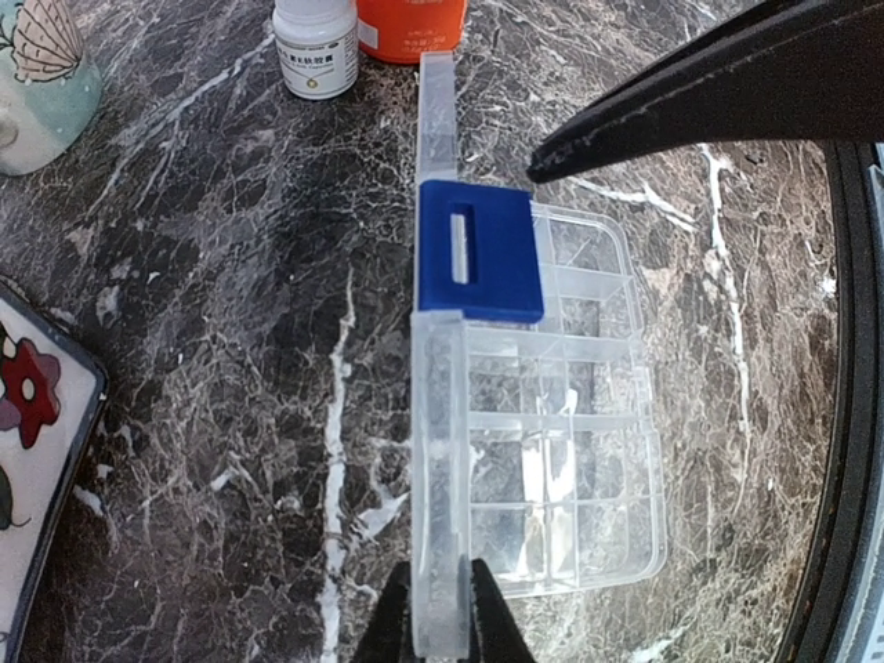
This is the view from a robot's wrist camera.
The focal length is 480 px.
Q: If I drag the white bottle at pixel [318, 40] straight away from the blue latch, which way does it move in the image, left or right?
1. right
2. left
A: 2
Q: Approaching the blue latch to sweep it over to the white bottle at pixel [318, 40]: come at it from the right or left, in camera terms?
1. right
2. left
A: 1
Q: If a banner gradually covered the image from the bottom up, which of the blue latch or the orange bottle at pixel [397, 28] would be hidden first?
1. the blue latch
2. the orange bottle
A: 1
